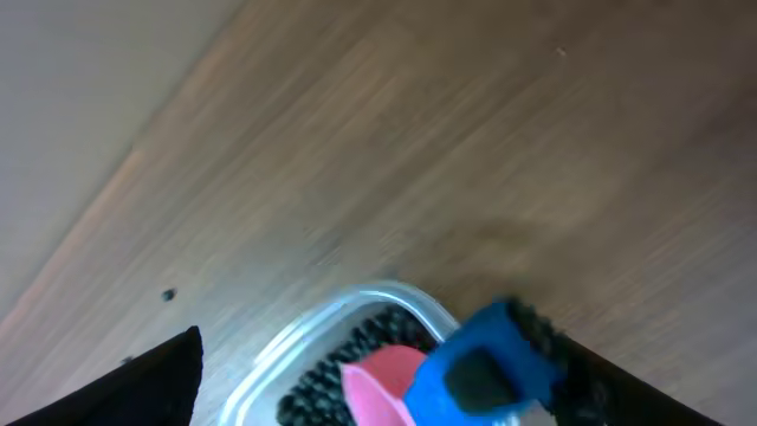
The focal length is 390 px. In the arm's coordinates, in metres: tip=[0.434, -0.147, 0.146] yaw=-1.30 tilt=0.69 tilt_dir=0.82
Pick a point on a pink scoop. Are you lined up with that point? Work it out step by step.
Pink scoop: at (376, 379)
Spot straight below the gripper: (452, 315)
Offset right in the image: about -0.035 m
Offset up in the image: about -0.031 m
Image right, in the arm's axes = (cos(yaw), sin(yaw)) = (cos(-1.30), sin(-1.30)) = (0.267, -0.964)
Image up, in the arm's axes = (-sin(yaw), cos(yaw)) = (0.964, 0.267)
Move = offset right * image right + offset up * image up = -0.035 * (0.267, -0.964) + (-0.031) * (0.964, 0.267) = (-0.039, 0.025) m
Goal = tip + move = (0.434, -0.147) + (-0.039, 0.025) = (0.395, -0.122) m
Distance to move = sqrt((-0.039)^2 + 0.025^2) = 0.046 m
Lined up (within 0.02 m)? 0.046 >= 0.02, so no
